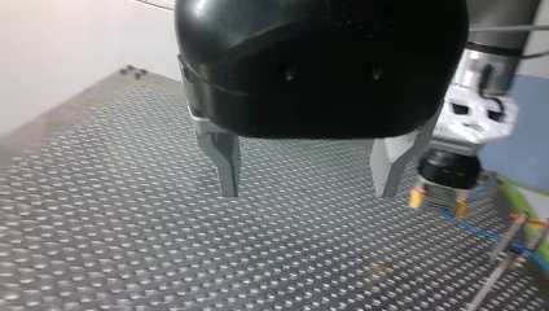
Query: How far is point (522,128) from me, looking through this camera, in cm? A rough figure will do.
Result: 96 centimeters.
Query: Say the depth of point (95,52). Use cm. A rough figure will do.
Result: 135 centimeters.
Query: Which of these two is further from the camera: point (257,263), point (108,103)?
Result: Point (108,103).
Query: How far away from the viewer does point (184,267) sit, in cm? A rough figure will do.
Result: 43 centimeters.
Query: What is the distance between the camera and point (402,183), in cm? A rough figure will do.
Result: 71 centimeters.
Query: Need depth of point (210,210) from the camera. Use cm. A rough figure will do.
Result: 52 centimeters.
